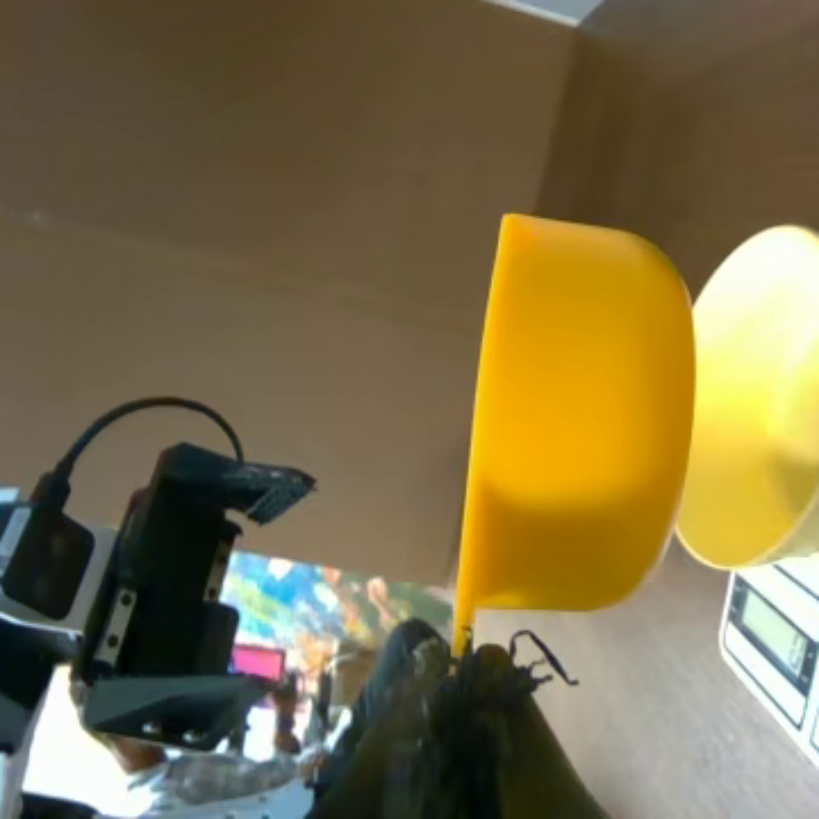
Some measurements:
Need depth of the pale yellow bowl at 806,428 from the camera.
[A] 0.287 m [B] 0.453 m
[A] 0.287 m
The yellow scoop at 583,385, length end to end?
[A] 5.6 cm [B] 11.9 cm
[A] 5.6 cm
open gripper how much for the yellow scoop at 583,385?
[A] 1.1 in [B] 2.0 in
[A] 1.1 in
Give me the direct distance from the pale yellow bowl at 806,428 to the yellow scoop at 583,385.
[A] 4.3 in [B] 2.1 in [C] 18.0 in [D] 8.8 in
[D] 8.8 in
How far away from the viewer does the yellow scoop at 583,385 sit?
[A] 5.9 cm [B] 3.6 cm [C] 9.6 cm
[C] 9.6 cm
